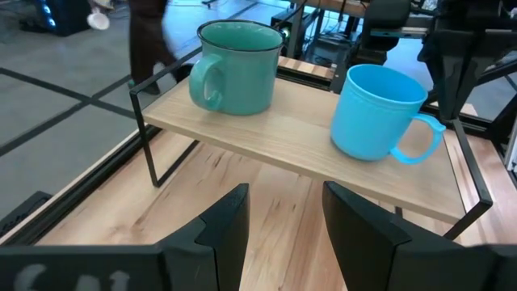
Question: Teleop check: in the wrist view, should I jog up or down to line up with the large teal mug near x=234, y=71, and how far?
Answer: 35 millimeters up

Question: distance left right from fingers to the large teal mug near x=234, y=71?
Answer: 43 millimeters left

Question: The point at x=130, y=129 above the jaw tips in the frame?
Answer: yes

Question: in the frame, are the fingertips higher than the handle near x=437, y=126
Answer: no

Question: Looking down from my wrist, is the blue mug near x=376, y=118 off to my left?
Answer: no

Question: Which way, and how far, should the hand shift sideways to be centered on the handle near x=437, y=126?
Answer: 168 millimeters right

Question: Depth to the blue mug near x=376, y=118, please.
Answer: 277 millimeters

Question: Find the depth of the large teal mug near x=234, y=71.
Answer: 314 millimeters

